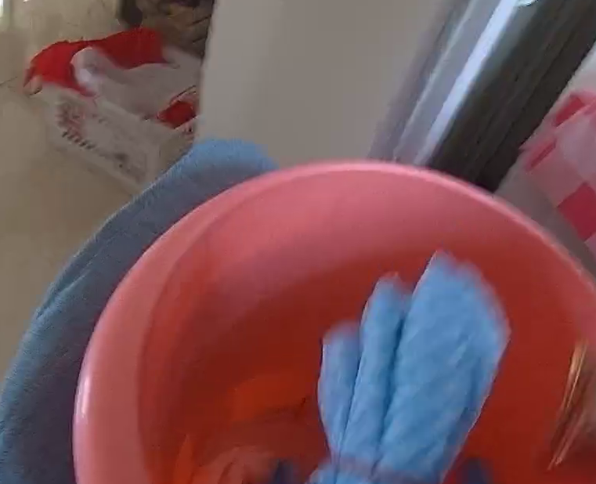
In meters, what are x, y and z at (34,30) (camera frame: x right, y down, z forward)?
(-0.922, -0.770, 1.374)

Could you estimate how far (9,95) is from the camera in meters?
1.101

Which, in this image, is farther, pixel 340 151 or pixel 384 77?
pixel 340 151

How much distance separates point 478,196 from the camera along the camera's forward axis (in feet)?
0.691

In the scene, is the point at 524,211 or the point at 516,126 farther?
the point at 516,126

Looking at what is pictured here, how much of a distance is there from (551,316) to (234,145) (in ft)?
0.597

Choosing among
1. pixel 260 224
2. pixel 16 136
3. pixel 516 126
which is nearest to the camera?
pixel 260 224

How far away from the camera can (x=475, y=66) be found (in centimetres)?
28.7

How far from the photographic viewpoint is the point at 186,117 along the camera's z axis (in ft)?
2.787

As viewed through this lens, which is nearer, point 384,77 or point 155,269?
point 155,269

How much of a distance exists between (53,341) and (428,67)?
25.1 cm

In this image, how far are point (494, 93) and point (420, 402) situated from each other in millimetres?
657

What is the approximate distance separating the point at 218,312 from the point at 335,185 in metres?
0.075

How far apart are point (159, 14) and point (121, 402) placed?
3.530 ft

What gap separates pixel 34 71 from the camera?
2.744ft

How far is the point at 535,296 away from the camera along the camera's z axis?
0.700 feet

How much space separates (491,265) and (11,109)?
4.102ft

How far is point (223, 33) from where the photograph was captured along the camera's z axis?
42.5 centimetres

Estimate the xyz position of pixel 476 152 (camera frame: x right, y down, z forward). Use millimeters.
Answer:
(291, -161, 767)

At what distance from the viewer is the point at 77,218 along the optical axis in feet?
2.816

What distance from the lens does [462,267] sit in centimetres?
22.8

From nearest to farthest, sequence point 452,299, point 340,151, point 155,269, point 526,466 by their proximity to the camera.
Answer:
point 452,299
point 155,269
point 526,466
point 340,151

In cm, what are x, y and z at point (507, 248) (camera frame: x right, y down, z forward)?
(9.9, 0.1, 21.5)
